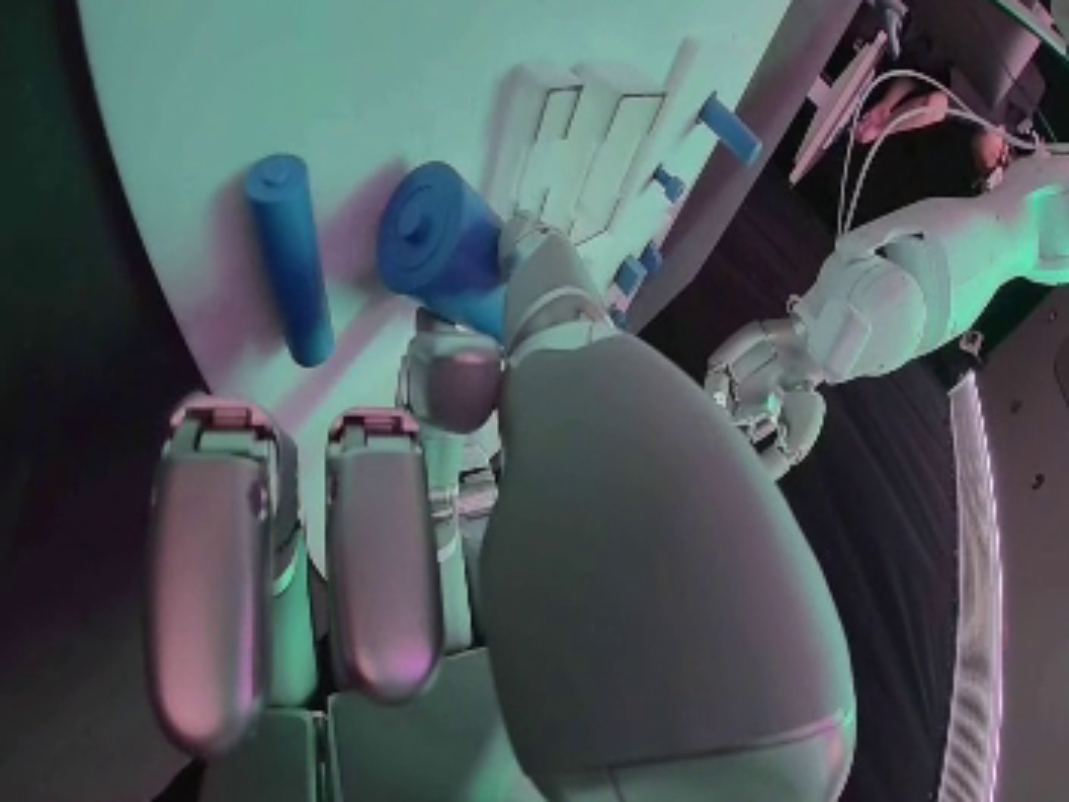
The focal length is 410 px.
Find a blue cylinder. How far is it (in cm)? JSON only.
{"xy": [286, 250], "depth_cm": 7.9}
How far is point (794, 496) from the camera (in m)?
1.024
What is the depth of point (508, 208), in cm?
14.8
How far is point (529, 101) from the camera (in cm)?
11.9
